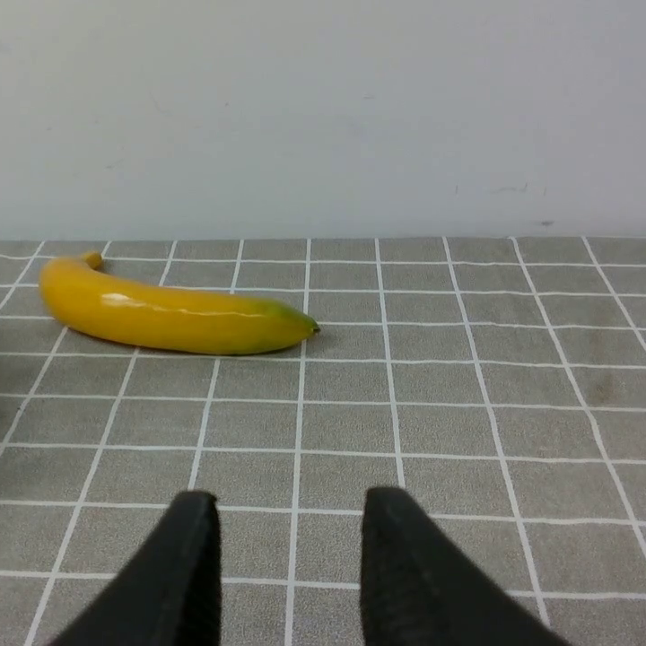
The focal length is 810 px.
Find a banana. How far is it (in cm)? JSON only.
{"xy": [170, 316], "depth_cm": 45.2}
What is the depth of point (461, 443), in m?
0.393
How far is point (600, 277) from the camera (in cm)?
52.8
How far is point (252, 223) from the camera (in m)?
0.592
